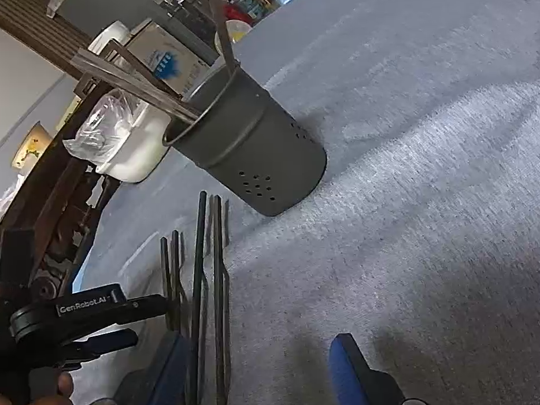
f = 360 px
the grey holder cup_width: 68 millimeters
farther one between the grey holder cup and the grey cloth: the grey holder cup
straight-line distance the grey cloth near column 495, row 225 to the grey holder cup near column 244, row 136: 153 millimeters
